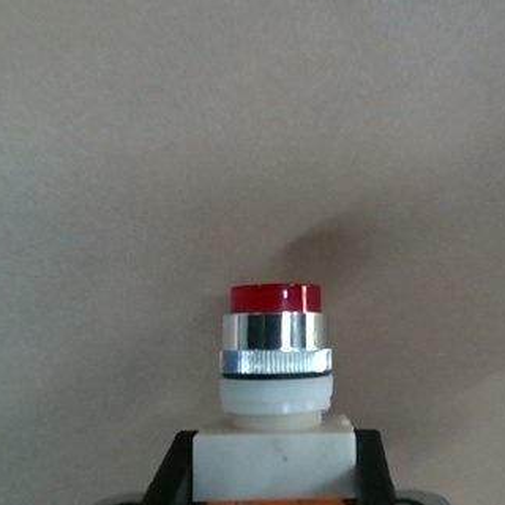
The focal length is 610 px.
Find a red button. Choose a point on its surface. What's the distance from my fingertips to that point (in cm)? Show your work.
Where the fingertips would meet: pixel (279, 465), depth ≈ 16.4 cm
Red button: pixel (275, 297), depth ≈ 14.3 cm
Ahead = object depth − fingertip depth = 14.3 − 16.4 = -2.1 cm
Right of the fingertips ≈ 0.1 cm
Down from the fingertips ≈ -4.7 cm
Distance = √(ahead² + right² + down²) = √((-2.1)² + 0.1² + (-4.7)²) = 5.1 cm
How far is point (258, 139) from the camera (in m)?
0.164
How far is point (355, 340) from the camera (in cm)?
18.0
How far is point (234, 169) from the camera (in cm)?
16.5
